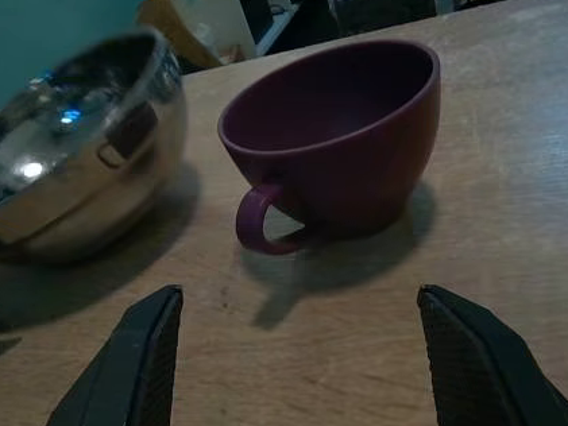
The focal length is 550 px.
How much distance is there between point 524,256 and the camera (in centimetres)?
22.0

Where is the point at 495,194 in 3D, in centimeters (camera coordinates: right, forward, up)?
(9.4, 25.4, 0.8)

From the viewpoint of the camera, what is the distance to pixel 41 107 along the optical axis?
1.264 ft

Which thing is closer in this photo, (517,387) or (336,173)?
(517,387)

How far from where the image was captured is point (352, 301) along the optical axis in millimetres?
229

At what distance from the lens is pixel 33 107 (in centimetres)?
38.6

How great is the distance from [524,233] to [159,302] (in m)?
0.18

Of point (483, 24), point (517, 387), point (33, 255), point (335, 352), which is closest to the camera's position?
point (517, 387)

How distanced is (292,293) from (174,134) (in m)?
0.12

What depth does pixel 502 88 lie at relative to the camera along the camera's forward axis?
32.9cm

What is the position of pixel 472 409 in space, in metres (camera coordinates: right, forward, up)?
(0.028, 0.085, -0.030)

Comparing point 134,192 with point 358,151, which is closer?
point 358,151

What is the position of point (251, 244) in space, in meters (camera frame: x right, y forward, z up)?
(-0.014, 0.222, -0.013)

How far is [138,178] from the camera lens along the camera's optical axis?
29.0cm

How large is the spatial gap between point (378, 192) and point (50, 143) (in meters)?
0.24

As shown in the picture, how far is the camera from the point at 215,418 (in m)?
0.20

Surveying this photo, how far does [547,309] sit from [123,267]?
0.684ft

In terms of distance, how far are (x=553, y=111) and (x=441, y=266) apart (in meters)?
0.12

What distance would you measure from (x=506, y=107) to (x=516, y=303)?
0.481 feet

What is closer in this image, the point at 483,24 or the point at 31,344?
the point at 31,344

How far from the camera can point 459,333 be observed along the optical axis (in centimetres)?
9.2

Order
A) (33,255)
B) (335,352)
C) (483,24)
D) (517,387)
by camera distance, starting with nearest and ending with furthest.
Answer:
(517,387) → (335,352) → (33,255) → (483,24)

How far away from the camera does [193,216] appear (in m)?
0.32
